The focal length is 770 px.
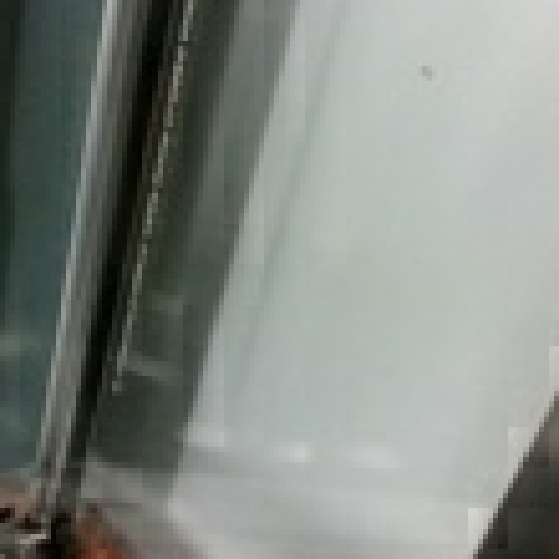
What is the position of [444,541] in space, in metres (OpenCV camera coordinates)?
(0.040, 0.063, 0.183)

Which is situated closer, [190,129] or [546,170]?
[546,170]

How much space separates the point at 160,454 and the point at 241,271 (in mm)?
77

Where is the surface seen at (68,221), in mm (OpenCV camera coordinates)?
(-61, -17, 229)

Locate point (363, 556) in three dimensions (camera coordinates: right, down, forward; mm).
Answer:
(22, 74, 202)

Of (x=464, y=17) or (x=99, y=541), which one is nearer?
(x=464, y=17)

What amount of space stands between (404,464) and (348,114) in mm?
87

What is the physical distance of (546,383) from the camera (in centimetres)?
15.9

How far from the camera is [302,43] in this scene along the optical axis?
7.53 inches

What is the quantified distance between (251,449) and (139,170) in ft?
0.287

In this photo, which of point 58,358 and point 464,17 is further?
point 58,358

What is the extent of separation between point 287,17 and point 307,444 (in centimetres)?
11.1

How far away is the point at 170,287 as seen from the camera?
0.240 meters

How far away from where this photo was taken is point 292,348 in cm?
20.9

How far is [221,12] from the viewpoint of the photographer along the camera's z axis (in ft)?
0.682

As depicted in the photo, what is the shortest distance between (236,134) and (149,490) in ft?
0.414

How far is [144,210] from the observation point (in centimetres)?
23.2

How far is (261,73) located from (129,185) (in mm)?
51

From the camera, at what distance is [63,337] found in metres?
0.237

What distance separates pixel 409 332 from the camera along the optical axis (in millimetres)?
182

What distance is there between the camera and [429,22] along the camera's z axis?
0.166m
